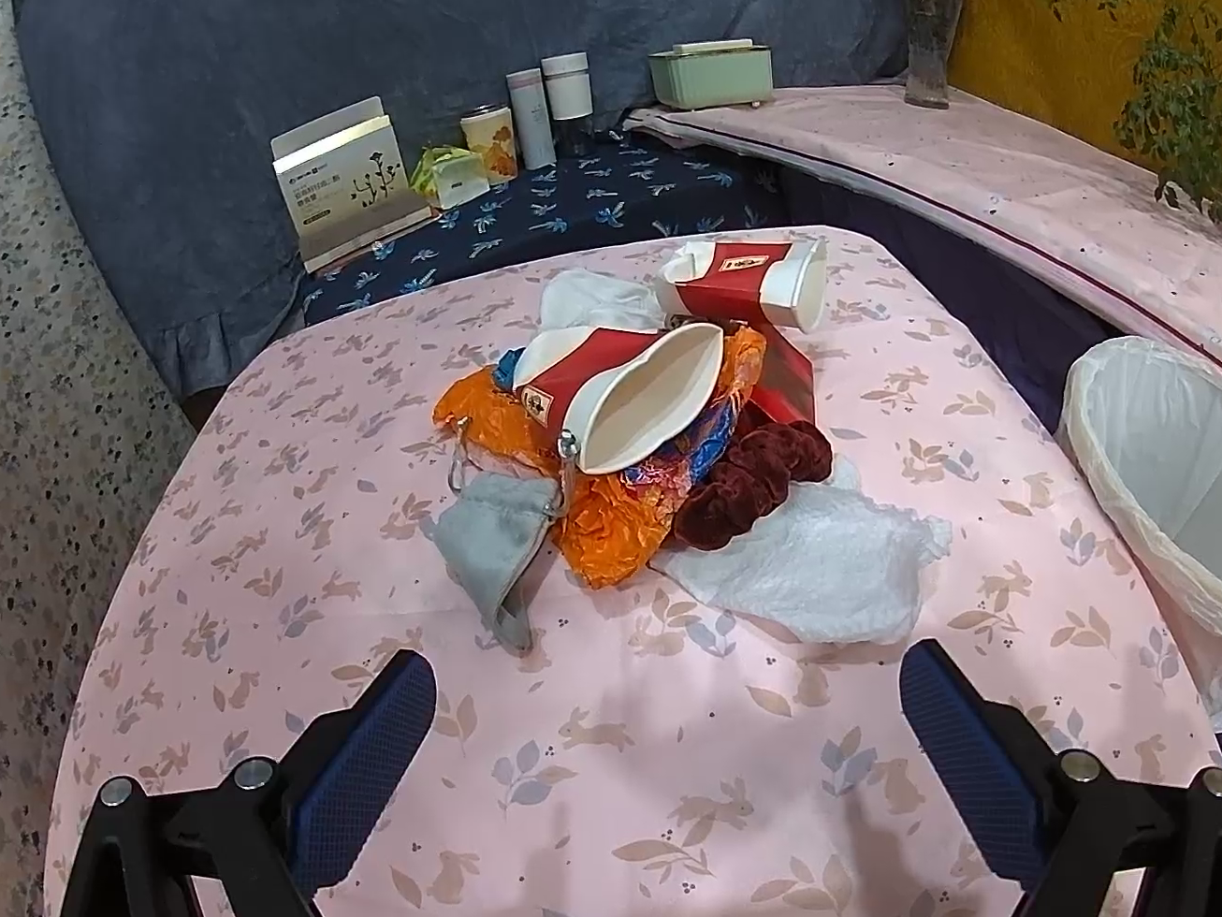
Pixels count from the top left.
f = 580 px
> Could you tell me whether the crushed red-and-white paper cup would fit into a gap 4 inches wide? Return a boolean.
true
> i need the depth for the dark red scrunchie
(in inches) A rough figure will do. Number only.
9
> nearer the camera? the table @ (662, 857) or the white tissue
table
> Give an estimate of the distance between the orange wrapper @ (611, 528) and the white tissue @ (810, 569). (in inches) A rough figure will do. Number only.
3
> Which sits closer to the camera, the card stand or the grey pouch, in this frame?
grey pouch
